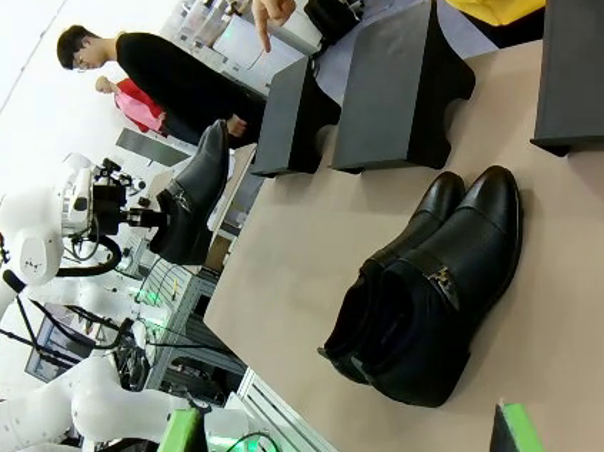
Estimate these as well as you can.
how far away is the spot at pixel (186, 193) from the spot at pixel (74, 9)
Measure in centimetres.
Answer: ~445.1 cm
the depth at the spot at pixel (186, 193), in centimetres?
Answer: ~89.9 cm
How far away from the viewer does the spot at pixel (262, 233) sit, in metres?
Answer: ~1.152 m
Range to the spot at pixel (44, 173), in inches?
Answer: ~180.2 in
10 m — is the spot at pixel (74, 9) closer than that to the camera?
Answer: yes
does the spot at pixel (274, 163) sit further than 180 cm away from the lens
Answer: no
